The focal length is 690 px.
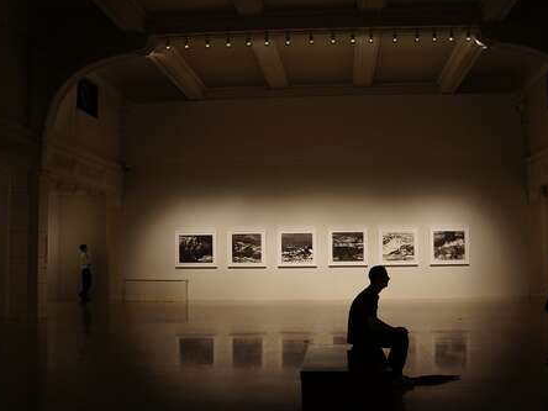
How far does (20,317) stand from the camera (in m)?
19.5

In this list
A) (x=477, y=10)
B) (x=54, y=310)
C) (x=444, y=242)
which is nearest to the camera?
(x=477, y=10)

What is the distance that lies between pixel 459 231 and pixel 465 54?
779 cm

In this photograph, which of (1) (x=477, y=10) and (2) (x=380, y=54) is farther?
(2) (x=380, y=54)

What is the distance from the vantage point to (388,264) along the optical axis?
28.0 metres

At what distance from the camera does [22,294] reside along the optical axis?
19553 mm

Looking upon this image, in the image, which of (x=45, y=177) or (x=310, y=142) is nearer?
(x=45, y=177)

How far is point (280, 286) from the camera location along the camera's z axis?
28400mm

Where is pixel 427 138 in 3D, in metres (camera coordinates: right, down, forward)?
(6.39, -2.77, 28.52)

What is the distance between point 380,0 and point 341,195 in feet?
37.8

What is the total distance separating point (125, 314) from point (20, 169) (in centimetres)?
527

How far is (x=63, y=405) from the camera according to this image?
7.84 m

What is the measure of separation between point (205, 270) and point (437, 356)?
18.3m

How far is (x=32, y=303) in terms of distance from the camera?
769 inches

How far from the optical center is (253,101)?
96.0ft

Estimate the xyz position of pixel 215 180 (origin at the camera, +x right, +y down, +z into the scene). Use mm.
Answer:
(-2452, -1035, 29139)

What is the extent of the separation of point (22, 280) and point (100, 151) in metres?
8.48

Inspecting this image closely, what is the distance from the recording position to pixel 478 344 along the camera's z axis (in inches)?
508

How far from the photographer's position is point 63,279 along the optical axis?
2934 centimetres

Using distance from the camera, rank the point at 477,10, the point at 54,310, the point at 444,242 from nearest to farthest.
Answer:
the point at 477,10, the point at 54,310, the point at 444,242

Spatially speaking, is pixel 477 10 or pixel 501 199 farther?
pixel 501 199

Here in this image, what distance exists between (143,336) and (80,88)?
1298 cm

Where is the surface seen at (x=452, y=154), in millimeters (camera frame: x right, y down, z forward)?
(7393, -2098, 28378)
